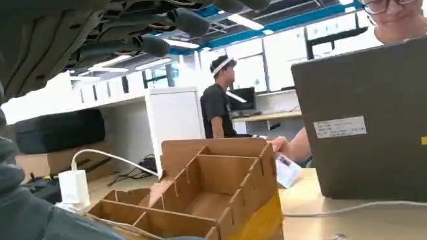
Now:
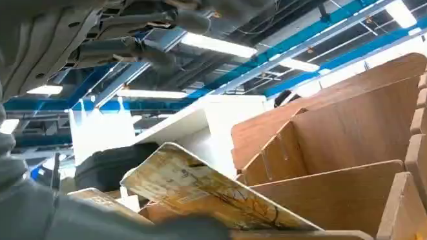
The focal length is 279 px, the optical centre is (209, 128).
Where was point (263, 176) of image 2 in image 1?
[172, 199]
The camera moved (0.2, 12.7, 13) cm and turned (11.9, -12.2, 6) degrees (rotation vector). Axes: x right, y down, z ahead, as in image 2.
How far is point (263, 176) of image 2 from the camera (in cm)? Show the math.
In image 1: (172, 199)
Lens distortion: small
With the camera's turn undone = (172, 199) rotated by (-11.9, 12.2, -6) degrees = (243, 266)
Parallax in y = 266 - 176 = 90 px
Pixels from centre = 266 - 128 = 138 px
Depth = (focal length · move down - pixels from centre · move ahead) / parallax = (279 · 12.7 - 138 · 13) / 90 = (3543.3 - 1794) / 90 = 1749.3 / 90 = 19.4 cm
